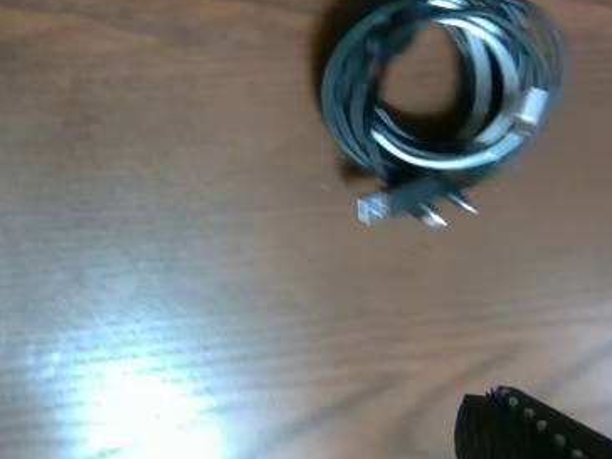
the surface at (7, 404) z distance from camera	232 mm
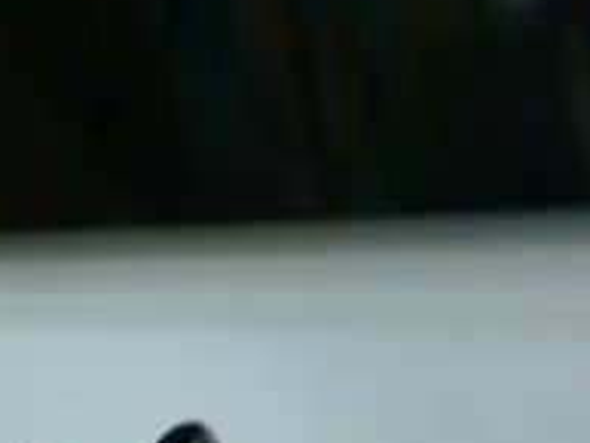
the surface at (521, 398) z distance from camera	531 mm
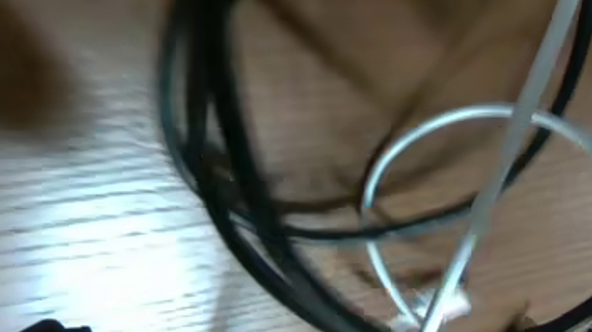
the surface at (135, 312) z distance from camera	153 mm
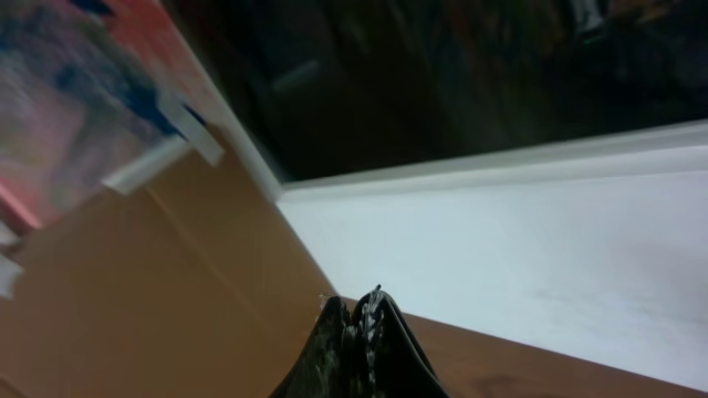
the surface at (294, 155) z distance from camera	1027 mm
